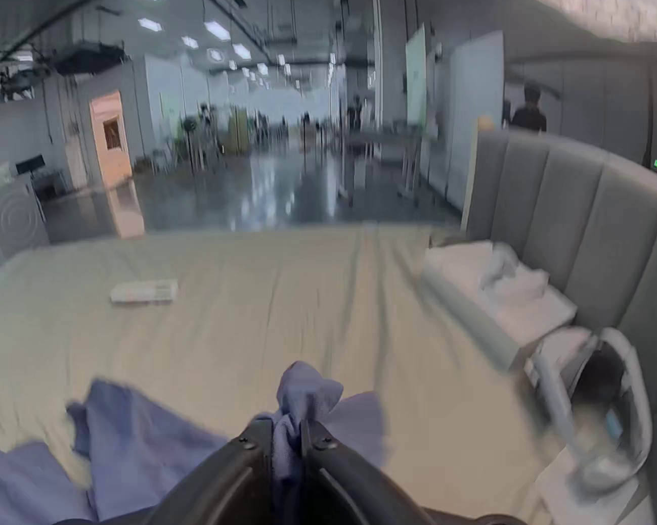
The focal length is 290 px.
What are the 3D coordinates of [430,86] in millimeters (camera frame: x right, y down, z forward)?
(1341, -2243, 3144)

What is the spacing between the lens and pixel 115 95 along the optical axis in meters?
4.82

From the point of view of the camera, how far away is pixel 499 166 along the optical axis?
2.335ft

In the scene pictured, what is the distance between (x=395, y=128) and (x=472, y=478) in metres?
3.42

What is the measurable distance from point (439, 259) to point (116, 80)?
25.833 feet

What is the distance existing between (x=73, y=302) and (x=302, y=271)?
57.4 centimetres

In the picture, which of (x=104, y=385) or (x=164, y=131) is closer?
(x=104, y=385)

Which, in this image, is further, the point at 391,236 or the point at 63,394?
the point at 391,236

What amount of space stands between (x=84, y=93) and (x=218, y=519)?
8.44m

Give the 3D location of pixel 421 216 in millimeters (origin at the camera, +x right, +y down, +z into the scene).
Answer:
(935, -478, 2814)

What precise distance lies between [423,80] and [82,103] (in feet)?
23.90

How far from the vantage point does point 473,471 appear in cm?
25.7

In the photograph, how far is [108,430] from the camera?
0.766 feet

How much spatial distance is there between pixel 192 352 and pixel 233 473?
15.95 inches

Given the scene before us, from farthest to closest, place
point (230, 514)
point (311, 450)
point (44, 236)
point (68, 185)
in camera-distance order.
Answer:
point (68, 185) → point (44, 236) → point (311, 450) → point (230, 514)

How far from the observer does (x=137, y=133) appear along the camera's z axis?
5.30 metres

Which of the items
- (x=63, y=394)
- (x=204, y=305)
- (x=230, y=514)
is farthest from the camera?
(x=204, y=305)

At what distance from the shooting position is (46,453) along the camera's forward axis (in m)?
0.19

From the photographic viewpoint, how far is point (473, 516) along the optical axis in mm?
206

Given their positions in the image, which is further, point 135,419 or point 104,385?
point 104,385

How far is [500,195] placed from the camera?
0.72 m

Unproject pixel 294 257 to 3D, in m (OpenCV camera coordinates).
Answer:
(-0.086, -0.013, 0.723)

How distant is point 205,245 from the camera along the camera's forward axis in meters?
0.78
